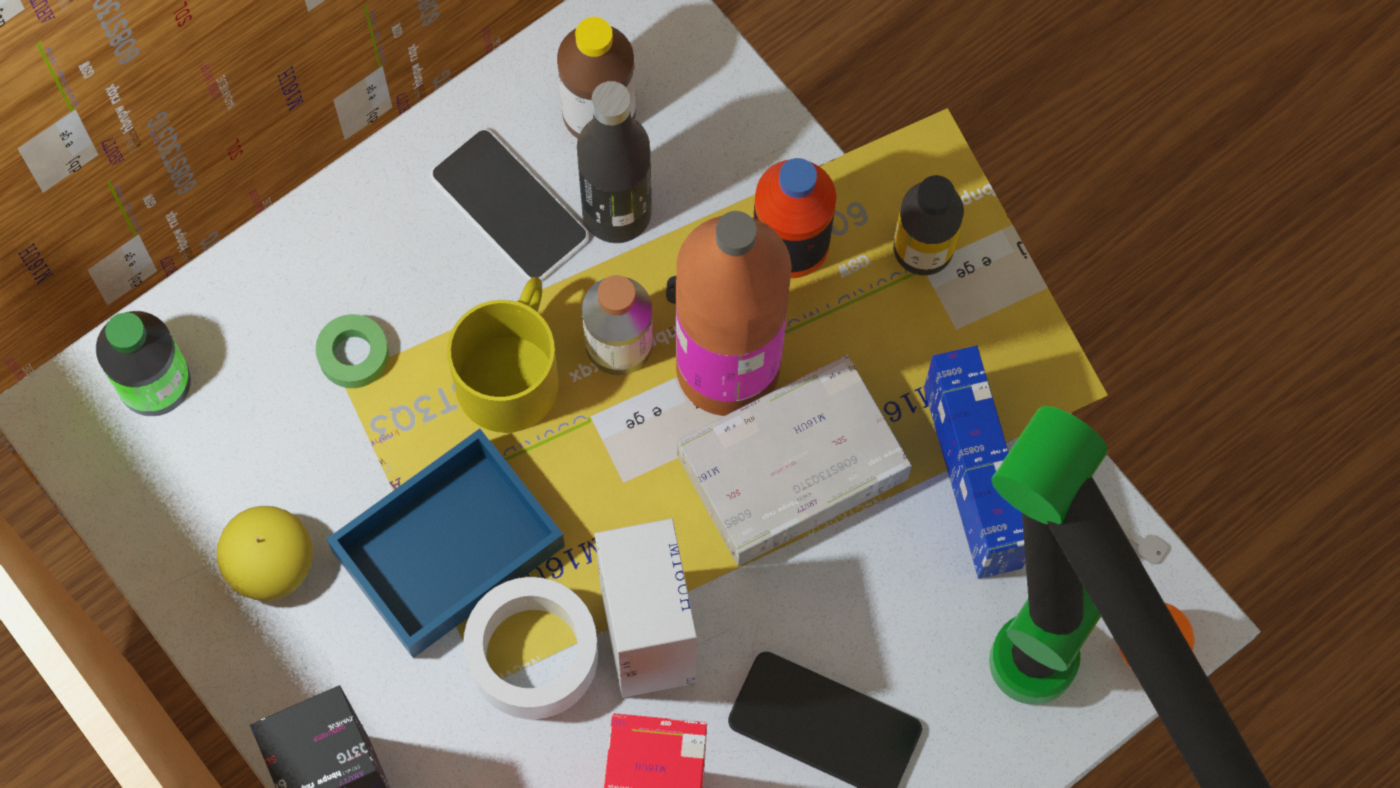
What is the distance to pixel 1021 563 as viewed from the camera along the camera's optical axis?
7.240 feet

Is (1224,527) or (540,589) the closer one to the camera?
(540,589)

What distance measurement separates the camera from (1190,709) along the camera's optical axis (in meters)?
1.794

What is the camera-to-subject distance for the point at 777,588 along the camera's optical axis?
2.220 metres

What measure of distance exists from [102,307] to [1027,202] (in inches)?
47.12

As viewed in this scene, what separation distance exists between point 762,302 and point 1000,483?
1.085 feet

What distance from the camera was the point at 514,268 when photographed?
2307 mm

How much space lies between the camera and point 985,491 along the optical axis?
2160 mm

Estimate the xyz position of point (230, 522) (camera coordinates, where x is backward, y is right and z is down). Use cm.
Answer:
(-217.6, -37.9, 10.4)

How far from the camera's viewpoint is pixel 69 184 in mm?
2399

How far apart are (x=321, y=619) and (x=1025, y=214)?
1.364 meters

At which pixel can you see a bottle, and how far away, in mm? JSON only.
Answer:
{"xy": [591, 67], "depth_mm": 2227}

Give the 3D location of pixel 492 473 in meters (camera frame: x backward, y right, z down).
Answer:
(-2.245, -0.173, 0.066)

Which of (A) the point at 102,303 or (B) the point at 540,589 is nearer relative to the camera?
(B) the point at 540,589

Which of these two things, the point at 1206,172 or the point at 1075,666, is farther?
the point at 1206,172

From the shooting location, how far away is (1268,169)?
10.904 ft

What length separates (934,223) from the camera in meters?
2.216

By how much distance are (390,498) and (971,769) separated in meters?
0.520

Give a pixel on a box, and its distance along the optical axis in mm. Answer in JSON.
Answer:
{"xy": [974, 459], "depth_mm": 2168}
